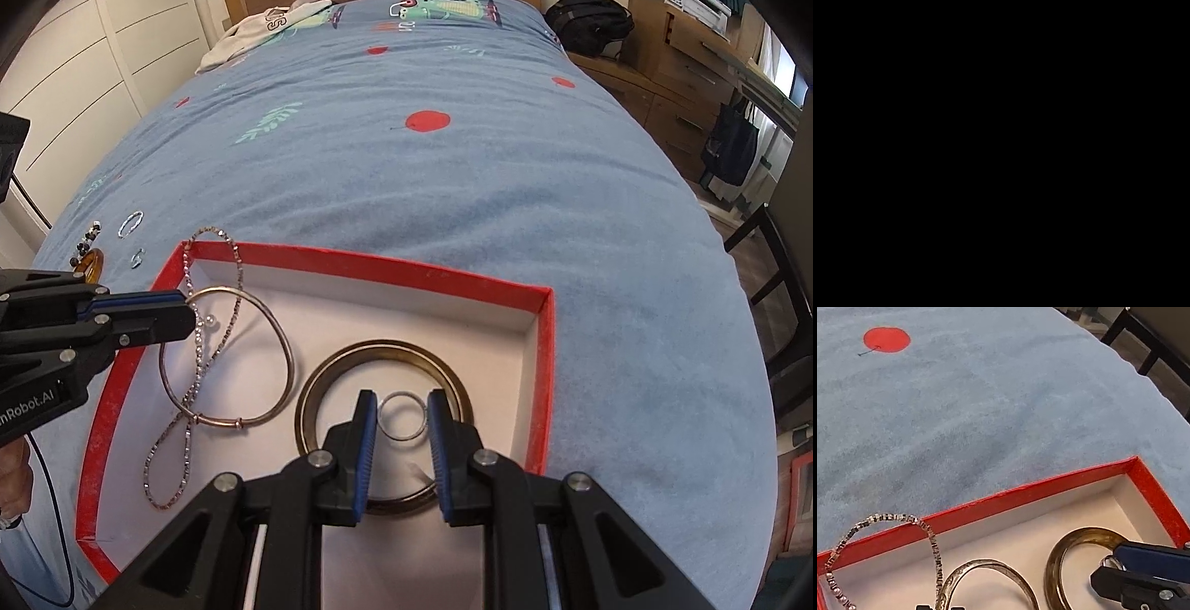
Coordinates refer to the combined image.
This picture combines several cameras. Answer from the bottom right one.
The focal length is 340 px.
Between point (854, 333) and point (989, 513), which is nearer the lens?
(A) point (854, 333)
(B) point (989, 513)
B
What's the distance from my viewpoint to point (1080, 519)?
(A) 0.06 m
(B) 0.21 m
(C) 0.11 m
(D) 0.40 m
B
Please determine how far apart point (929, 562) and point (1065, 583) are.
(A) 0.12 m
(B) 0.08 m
B
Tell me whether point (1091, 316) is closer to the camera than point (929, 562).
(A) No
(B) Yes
A
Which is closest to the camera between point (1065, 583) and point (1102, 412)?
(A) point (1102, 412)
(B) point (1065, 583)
B
